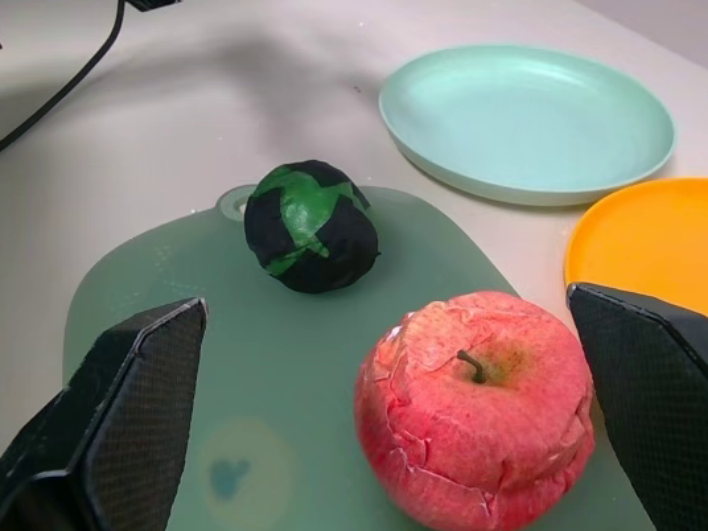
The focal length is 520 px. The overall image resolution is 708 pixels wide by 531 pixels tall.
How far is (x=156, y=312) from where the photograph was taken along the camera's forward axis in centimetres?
8.5

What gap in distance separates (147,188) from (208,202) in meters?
0.043

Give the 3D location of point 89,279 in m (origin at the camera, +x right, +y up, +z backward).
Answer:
(-0.137, -0.007, -0.265)

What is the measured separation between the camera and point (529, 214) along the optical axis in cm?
31.6

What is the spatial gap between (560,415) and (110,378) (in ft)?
0.423

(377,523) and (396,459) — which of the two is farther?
(377,523)

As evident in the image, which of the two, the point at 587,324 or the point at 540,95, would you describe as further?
the point at 540,95

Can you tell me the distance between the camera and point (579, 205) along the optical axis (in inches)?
12.70

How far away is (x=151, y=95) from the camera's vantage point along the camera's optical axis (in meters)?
0.406

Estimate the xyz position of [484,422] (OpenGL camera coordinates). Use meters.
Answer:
(0.037, -0.045, -0.148)

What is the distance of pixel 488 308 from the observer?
0.174 meters

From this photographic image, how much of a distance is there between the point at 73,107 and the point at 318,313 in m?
0.279

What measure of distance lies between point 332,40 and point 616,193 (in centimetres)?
30.5

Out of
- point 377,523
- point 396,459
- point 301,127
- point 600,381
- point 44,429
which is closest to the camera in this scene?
point 44,429

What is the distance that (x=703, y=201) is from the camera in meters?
0.313

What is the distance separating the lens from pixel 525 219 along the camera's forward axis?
31.1cm

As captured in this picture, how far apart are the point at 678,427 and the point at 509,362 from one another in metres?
0.091

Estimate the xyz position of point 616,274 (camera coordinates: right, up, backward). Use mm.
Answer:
(138, -5, -278)

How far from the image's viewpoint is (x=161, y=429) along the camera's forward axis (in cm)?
7.5

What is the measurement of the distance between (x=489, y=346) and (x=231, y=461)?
11.0 cm

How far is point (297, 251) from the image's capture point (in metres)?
0.228

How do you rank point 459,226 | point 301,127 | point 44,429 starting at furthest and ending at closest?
point 301,127
point 459,226
point 44,429

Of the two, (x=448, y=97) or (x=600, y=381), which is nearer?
(x=600, y=381)
